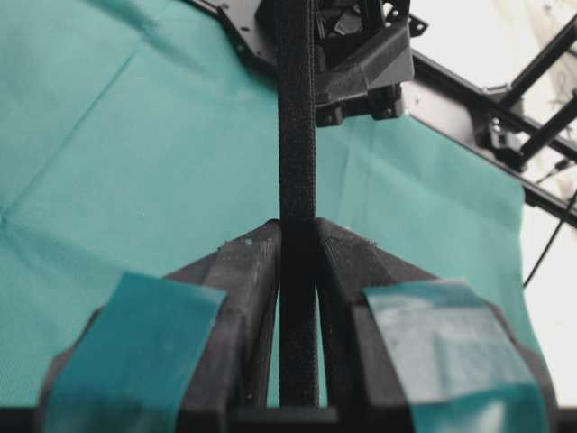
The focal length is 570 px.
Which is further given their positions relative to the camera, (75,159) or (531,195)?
(531,195)

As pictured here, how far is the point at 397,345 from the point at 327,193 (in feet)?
1.709

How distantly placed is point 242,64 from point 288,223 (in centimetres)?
54.9

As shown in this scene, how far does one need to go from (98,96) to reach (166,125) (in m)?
0.066

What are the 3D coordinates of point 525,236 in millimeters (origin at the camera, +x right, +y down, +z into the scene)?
(313, 31, 730)

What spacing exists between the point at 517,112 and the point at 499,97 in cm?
5.1

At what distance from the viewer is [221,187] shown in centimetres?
52.1

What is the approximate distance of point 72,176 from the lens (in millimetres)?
449

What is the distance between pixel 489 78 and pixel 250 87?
0.644 m

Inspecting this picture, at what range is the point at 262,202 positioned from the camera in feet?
1.752

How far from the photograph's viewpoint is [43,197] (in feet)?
1.391

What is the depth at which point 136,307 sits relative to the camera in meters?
0.078

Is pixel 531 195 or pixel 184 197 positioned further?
pixel 531 195

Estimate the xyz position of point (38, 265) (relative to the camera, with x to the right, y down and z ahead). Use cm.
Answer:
(-16.2, 3.6, 38.6)

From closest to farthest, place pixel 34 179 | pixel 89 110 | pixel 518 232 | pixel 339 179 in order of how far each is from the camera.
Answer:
pixel 34 179 → pixel 89 110 → pixel 339 179 → pixel 518 232

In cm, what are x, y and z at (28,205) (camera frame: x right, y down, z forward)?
(-18.1, -0.5, 41.3)

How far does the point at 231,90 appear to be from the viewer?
62.9 cm

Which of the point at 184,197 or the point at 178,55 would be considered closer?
the point at 184,197

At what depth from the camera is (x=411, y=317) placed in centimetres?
7.6

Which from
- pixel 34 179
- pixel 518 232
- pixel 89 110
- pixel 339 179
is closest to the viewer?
pixel 34 179

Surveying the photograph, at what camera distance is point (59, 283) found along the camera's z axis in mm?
384

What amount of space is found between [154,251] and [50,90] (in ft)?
0.600

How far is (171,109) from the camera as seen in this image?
56.2 centimetres
